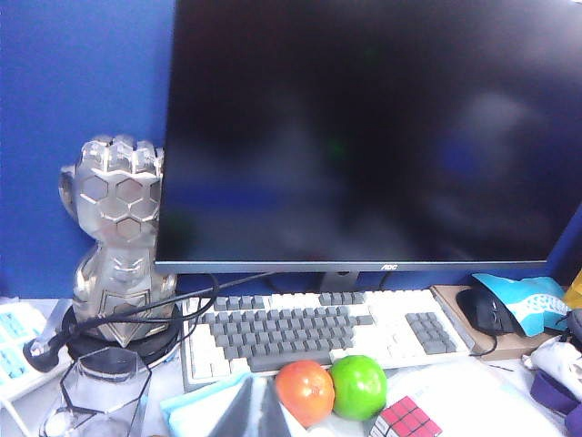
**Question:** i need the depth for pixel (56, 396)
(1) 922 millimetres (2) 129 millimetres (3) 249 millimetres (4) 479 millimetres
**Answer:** (4) 479 millimetres

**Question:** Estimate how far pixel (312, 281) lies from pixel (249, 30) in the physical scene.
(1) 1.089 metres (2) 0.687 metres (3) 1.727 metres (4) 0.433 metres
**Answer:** (4) 0.433 metres

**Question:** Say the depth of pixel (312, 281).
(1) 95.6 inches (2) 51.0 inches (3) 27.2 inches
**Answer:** (3) 27.2 inches

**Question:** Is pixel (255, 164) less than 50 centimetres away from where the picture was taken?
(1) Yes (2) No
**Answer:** (1) Yes

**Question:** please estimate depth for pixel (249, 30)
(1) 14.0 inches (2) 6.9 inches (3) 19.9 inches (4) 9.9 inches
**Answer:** (1) 14.0 inches

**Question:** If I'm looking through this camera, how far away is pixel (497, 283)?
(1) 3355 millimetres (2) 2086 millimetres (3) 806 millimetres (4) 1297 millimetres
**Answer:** (3) 806 millimetres

